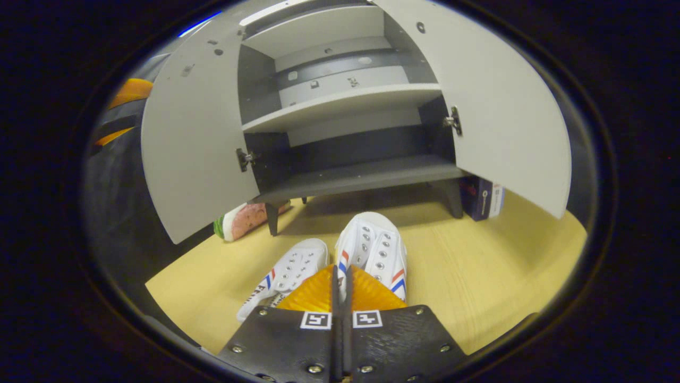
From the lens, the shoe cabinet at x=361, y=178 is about 35.4cm away.
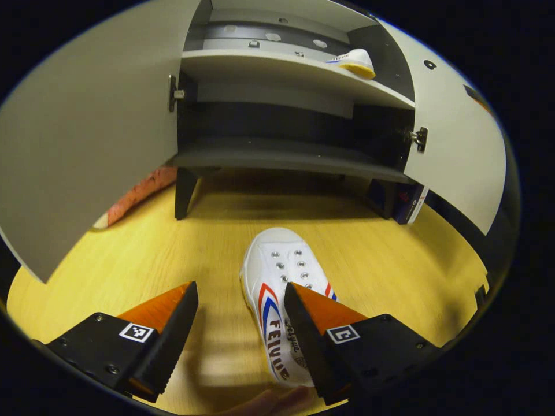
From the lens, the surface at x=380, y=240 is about 33.7cm away.
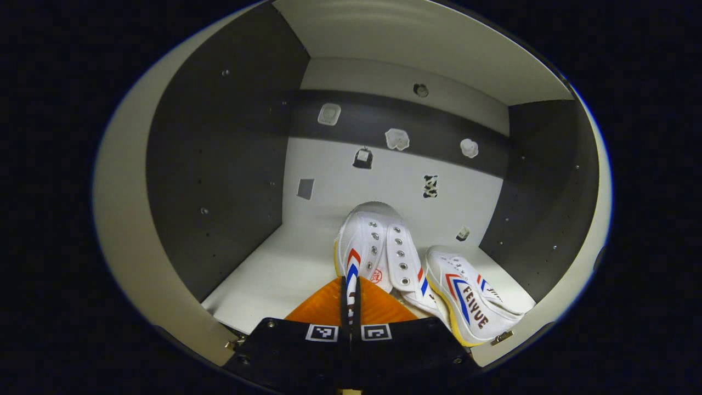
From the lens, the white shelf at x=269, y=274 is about 20.9cm away.
